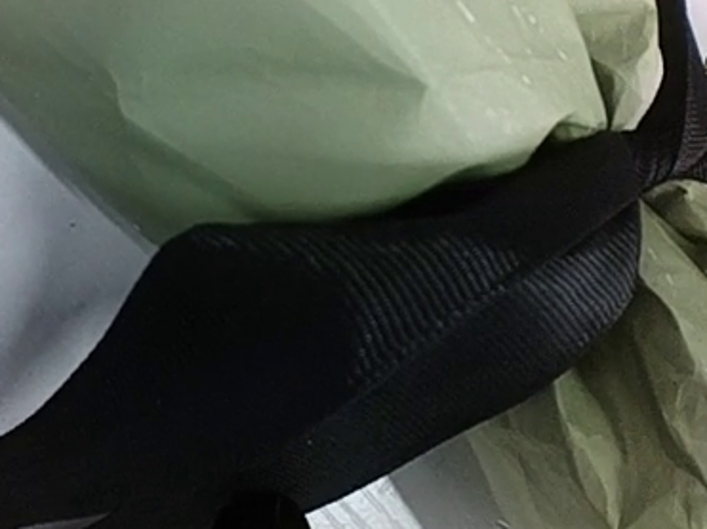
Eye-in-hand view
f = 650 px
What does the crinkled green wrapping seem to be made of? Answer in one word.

Paper

Depth to point <467, 128>, please.

Maybe 6.8 cm.

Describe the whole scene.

A wide, dark band with fine ridges crosses the view and is gathered tightly at the right. Crinkled, pale green wrapping bulges out above and below it. Behind them is a smooth grey-white surface.

If I'm looking through this camera, how far away is the broad ribbon near <439, 305>?

Estimated at 6.8 cm.

Between point <126, 255> and the broad ribbon near <439, 305>, how far is it?

It comes to 6.4 cm.

Need depth of point <345, 164> from the camera.

That's 6.9 cm.

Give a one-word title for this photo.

Wrapping

